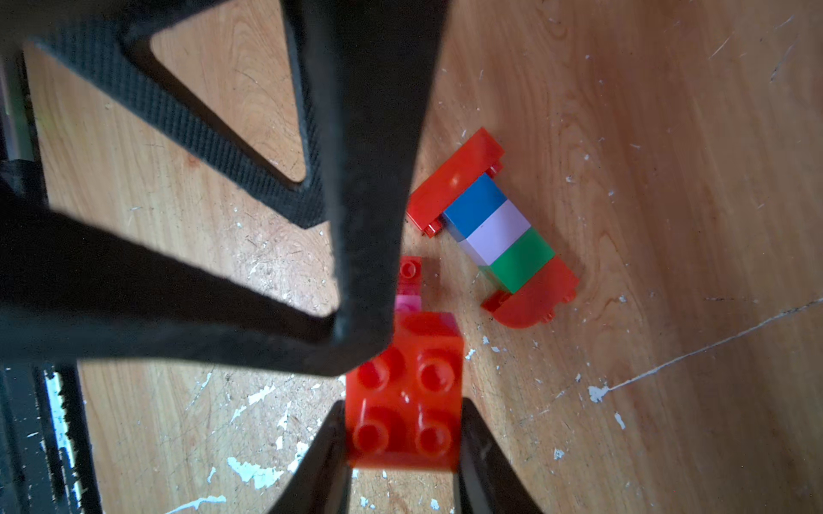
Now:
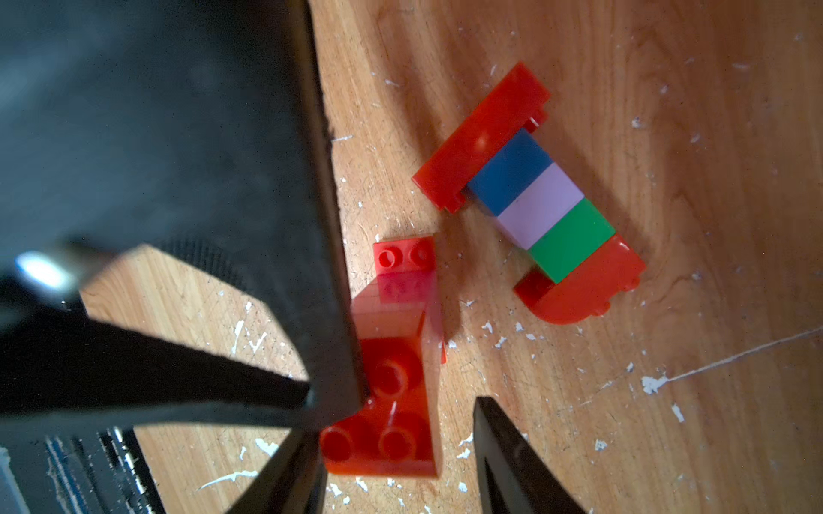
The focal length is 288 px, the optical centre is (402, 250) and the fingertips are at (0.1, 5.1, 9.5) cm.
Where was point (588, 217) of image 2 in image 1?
[535, 241]
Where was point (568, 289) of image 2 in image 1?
[522, 298]
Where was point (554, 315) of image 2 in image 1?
[513, 320]
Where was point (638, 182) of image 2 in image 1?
[573, 222]
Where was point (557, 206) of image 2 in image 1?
[511, 231]
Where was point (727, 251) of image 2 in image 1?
[642, 279]
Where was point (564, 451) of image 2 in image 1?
[527, 461]
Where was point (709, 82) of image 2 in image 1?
[616, 154]
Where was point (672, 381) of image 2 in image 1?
[613, 391]
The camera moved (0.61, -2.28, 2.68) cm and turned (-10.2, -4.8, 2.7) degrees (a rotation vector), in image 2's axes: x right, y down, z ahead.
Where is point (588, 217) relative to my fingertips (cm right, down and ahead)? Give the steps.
Same point in image 1: (535, 241)
Lens distortion: small
Corrected for the turn = (535, 241) rotated by (10.2, 4.8, -2.7) degrees = (567, 180)
Parallax in y = 180 - 217 = -37 px
Pixels from centre = 180 - 250 = -70 px
Depth = (focal length · move down - pixels from centre · move ahead) / parallax = (288 · (-2.28) - (-70) · 2.68) / (-37) = (-656.64 - (-187.6)) / (-37) = -469.04 / (-37) = 12.7 cm
Right of the camera = (x - centre x) · depth / focal length = (588 - 402) · 12.7 / 288 = 8.2 cm
Down from the camera = (y - centre y) · depth / focal length = (217 - 250) · 12.7 / 288 = -1.5 cm
From the fingertips = (right, down, depth) - fingertips = (8.2, -1.5, 12.7) - (0.1, 5.1, 9.5) = (8.1, -6.6, 3.2) cm
Would the fingertips close on that exact spot? no
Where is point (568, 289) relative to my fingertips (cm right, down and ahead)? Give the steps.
Same point in image 1: (522, 298)
Lens distortion: small
Corrected for the turn = (522, 298) rotated by (10.2, 4.8, -2.7) degrees = (551, 241)
Parallax in y = 241 - 289 = -48 px
Pixels from centre = 241 - 250 = -9 px
Depth = (focal length · move down - pixels from centre · move ahead) / parallax = (288 · (-2.28) - (-9) · 2.68) / (-48) = (-656.64 - (-24.12)) / (-48) = -632.52 / (-48) = 13.2 cm
Right of the camera = (x - centre x) · depth / focal length = (568 - 402) · 13.2 / 288 = 7.6 cm
Down from the camera = (y - centre y) · depth / focal length = (289 - 250) · 13.2 / 288 = 1.8 cm
From the fingertips = (right, down, depth) - fingertips = (7.6, 1.8, 13.2) - (0.1, 5.1, 9.5) = (7.5, -3.3, 3.7) cm
Would the fingertips close on that exact spot? no
